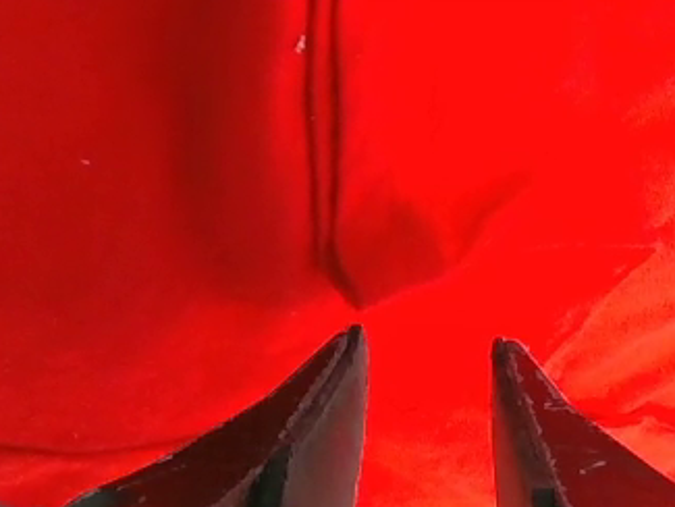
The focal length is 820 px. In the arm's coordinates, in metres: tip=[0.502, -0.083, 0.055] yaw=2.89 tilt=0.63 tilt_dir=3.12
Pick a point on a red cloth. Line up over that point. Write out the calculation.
Red cloth: pixel (206, 59)
Spot straight below the gripper: (348, 259)
Offset right in the image ≈ -0.018 m
Offset up in the image ≈ 0.050 m
Image right, in the arm's axes = (cos(yaw), sin(yaw)) = (cos(2.89), sin(2.89)) = (-0.969, 0.249)
Image up, in the arm's axes = (-sin(yaw), cos(yaw)) = (-0.249, -0.969)
Move = offset right × image right + offset up × image up = -0.018 × (-0.969, 0.249) + 0.050 × (-0.249, -0.969) = (0.005, -0.053) m
Goal = tip + move = (0.502, -0.083) + (0.005, -0.053) = (0.507, -0.136) m
Length of the move = √(0.005² + (-0.053)²) = 0.053 m
Lined up before moving (within 0.02 m)? 0.053 ≥ 0.02, so no
